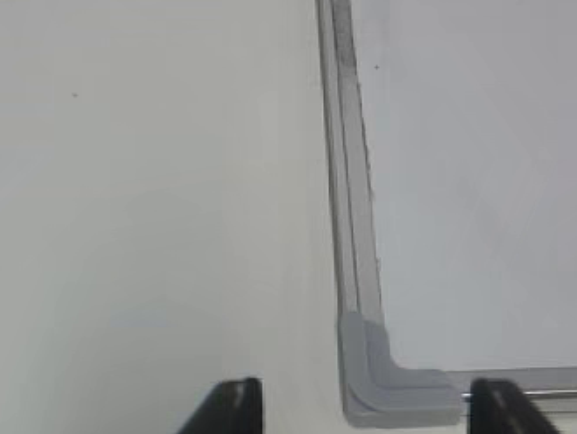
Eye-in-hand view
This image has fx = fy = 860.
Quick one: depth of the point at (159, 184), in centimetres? Roughly 44.1 cm.
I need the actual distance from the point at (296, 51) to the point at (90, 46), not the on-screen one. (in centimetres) ~11.8 cm
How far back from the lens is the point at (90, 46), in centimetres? The camera is 50.2 cm from the point at (90, 46).
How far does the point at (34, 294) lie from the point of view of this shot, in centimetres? Roughly 40.3 cm.
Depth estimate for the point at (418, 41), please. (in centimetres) Maybe 49.4 cm.
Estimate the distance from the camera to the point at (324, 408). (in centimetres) I'd estimate 36.5 cm.
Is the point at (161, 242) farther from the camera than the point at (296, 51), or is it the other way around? That would be the point at (296, 51).
